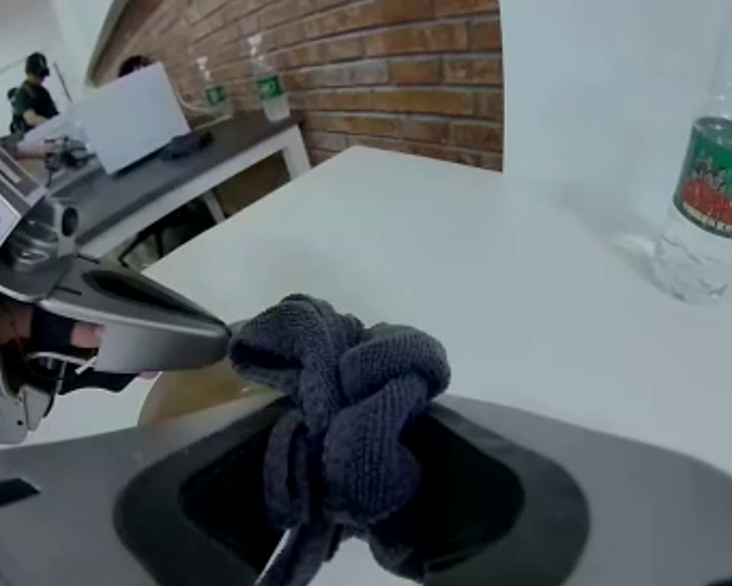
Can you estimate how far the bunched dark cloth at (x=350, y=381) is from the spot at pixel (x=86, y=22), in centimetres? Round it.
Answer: 280 centimetres
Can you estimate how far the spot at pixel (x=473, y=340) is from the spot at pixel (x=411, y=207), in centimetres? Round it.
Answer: 17 centimetres
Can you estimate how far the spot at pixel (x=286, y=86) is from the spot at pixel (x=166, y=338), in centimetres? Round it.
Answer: 82 centimetres
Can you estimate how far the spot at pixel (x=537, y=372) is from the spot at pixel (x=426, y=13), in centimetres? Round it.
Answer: 54 centimetres
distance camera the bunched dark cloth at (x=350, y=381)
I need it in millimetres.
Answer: 93 millimetres
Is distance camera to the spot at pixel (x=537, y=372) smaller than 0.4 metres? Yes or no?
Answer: yes
